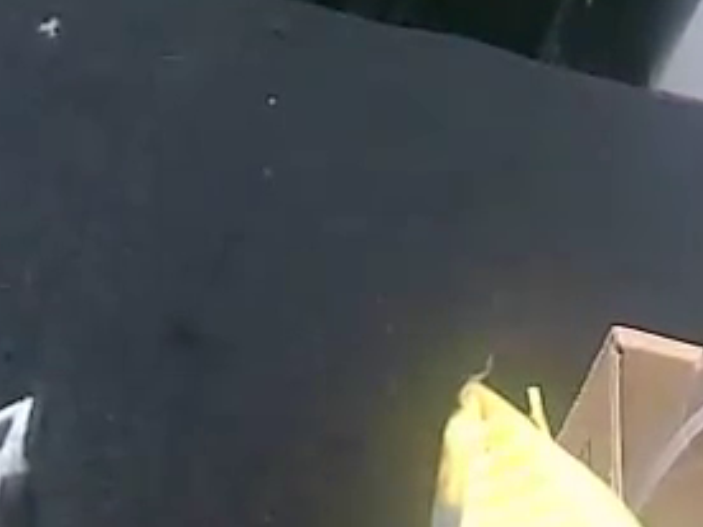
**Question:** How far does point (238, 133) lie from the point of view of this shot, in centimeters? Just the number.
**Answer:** 35.4

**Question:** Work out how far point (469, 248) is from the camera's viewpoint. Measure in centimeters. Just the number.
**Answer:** 33.8

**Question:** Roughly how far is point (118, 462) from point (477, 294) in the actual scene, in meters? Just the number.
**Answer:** 0.117

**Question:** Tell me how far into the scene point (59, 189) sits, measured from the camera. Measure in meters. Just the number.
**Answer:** 0.313

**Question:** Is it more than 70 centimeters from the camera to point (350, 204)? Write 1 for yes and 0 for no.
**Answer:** 0

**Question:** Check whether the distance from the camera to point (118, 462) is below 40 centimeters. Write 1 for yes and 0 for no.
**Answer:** 1

